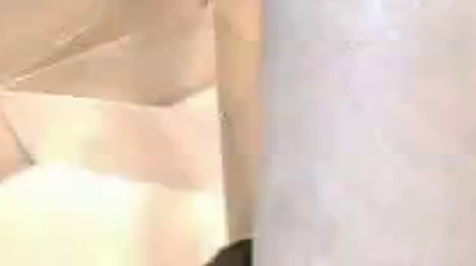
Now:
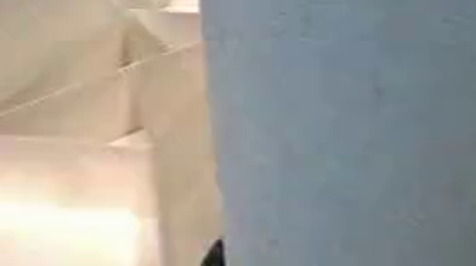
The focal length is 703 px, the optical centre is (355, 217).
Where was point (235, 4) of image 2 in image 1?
moved
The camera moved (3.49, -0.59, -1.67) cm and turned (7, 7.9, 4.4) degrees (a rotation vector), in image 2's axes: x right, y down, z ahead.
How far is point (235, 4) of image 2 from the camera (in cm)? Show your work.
Same point in image 1: it moved, so can't triangulate
Depth by eye ≈ 4.9 cm
